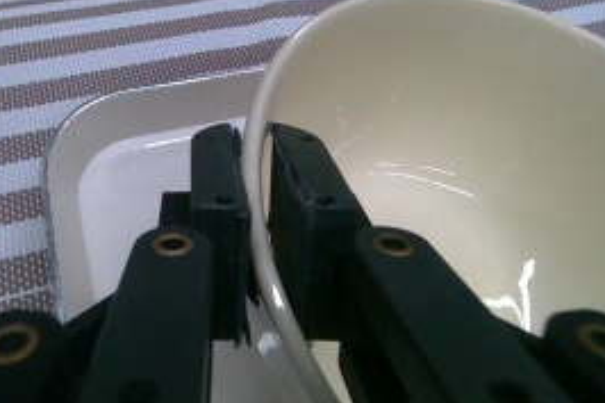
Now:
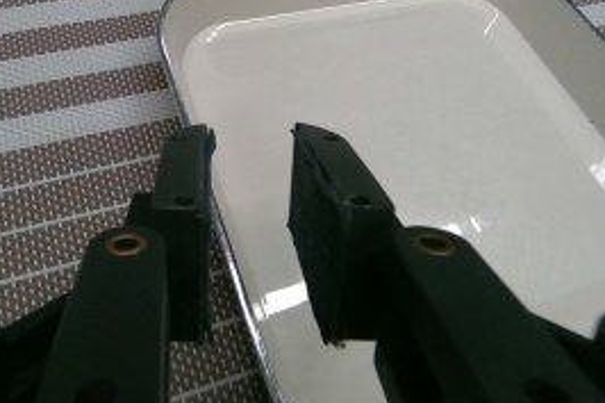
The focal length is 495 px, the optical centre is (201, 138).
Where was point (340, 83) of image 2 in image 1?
hidden
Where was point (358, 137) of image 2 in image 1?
hidden
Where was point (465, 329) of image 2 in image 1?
on the gripper
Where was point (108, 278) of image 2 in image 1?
on the gripper
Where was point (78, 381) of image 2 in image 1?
on the gripper
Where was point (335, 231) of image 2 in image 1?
on the gripper
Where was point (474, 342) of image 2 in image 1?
on the gripper
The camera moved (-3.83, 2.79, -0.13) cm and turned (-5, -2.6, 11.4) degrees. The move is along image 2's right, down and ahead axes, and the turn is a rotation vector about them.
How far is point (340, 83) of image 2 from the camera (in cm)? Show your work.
In image 1: hidden, so can't triangulate
Depth by eye ≈ 16.9 cm
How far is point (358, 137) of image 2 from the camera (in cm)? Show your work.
In image 1: hidden, so can't triangulate
Depth by eye ≈ 16.2 cm
